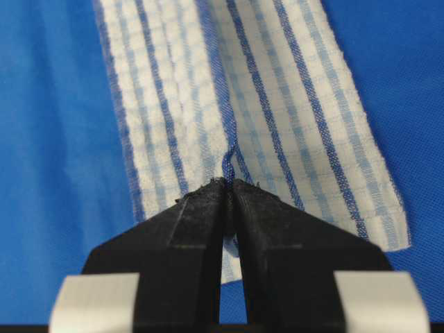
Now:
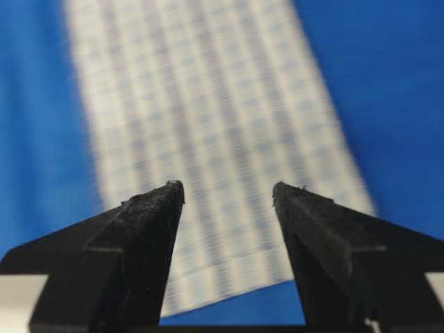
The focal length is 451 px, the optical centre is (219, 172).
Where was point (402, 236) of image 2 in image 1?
on the gripper
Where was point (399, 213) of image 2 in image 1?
[421, 205]
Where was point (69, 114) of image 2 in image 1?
[99, 92]
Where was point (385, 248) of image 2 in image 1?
on the gripper
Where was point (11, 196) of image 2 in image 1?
[39, 169]
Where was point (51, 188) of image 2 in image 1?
[79, 163]
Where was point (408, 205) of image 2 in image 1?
[431, 197]
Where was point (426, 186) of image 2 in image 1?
out of view
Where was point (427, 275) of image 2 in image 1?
on the gripper
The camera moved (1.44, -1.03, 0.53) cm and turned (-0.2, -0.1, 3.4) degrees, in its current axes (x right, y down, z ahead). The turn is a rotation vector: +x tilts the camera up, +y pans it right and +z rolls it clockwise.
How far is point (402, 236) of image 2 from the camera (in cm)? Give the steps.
Match in image 1: it moves with the camera, so can't triangulate
Depth by eye ≈ 9.0 cm
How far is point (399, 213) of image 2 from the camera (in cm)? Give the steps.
Match in image 1: (421, 205)
Lens distortion: small
Without the rotation = (421, 205) rotated by (0.2, 0.1, -3.4) degrees = (423, 191)
Shift in x = 423 − 399 = 24 px
Pixels from centre = 423 − 219 = 204 px
Depth = (focal length × move right − pixels from centre × move ahead) / shift = (451 × 1.44 − 204 × 0.53) / 24 = (649.44 − 108.12) / 24 = 541.32 / 24 = 22.6 cm
